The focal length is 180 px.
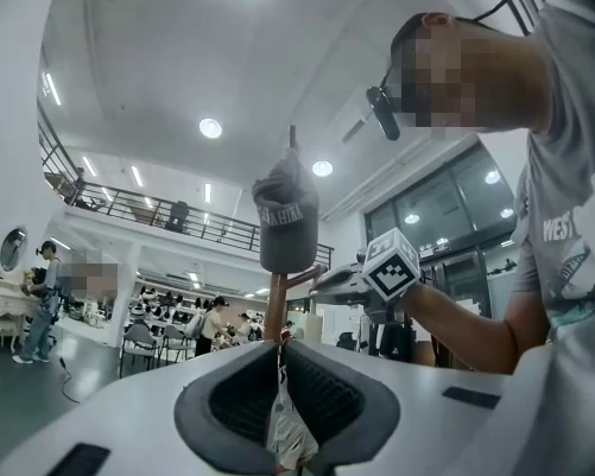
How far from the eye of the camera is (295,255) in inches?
11.34

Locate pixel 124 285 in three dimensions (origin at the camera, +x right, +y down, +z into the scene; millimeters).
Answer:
(-3271, 845, 2452)

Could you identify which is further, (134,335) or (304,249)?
(134,335)

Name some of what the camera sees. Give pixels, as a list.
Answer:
- hanging umbrella [289, 424]

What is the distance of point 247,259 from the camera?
155.13 inches

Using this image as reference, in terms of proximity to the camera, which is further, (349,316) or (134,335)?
(349,316)

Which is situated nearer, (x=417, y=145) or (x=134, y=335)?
(x=134, y=335)

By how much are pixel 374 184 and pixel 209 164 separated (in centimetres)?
412.2

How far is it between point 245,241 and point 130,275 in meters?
2.672

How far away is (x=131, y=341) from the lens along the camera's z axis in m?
1.692

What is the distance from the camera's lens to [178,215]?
3745mm

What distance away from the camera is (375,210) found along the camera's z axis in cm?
460.0

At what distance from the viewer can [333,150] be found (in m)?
3.882

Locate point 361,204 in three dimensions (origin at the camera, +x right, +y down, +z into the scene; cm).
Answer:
(169.5, -89.0, 463.6)

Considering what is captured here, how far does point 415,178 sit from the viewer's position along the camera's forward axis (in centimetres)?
352.7

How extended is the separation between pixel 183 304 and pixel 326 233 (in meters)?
4.421

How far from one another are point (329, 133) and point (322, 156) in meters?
0.577

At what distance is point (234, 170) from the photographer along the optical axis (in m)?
4.387
